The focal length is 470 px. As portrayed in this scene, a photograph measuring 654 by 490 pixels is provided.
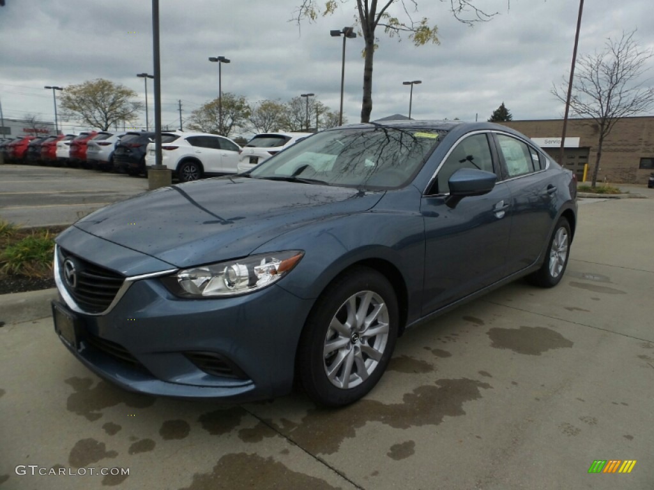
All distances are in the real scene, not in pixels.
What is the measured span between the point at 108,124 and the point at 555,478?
57.0 m

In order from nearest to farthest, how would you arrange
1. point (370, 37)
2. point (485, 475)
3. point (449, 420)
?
point (485, 475), point (449, 420), point (370, 37)

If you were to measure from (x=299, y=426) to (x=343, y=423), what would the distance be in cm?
23

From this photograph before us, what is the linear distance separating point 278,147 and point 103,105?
1826 inches

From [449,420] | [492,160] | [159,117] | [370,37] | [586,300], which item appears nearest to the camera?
[449,420]

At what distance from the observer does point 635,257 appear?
653 cm

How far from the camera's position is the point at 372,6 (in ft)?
23.1

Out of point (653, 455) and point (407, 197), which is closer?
point (653, 455)

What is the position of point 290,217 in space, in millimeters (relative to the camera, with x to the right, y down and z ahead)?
(-182, -138, 2326)

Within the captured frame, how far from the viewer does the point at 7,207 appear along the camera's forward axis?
25.0ft

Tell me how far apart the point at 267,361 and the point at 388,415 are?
2.67ft

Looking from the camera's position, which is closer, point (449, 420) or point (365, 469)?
point (365, 469)

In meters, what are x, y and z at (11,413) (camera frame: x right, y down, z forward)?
(-1.63, 0.87, 2.41)

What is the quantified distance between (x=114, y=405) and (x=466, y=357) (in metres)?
2.20

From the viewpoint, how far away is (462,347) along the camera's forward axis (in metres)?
3.36

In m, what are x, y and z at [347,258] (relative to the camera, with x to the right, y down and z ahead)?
(0.10, 0.07, 2.29)

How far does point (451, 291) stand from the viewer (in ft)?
10.3

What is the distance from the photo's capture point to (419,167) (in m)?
3.01

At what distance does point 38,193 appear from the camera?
383 inches

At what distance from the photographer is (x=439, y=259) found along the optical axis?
293 centimetres

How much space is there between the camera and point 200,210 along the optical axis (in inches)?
99.0

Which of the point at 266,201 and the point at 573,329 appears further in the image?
the point at 573,329

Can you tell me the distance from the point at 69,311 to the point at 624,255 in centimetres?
701
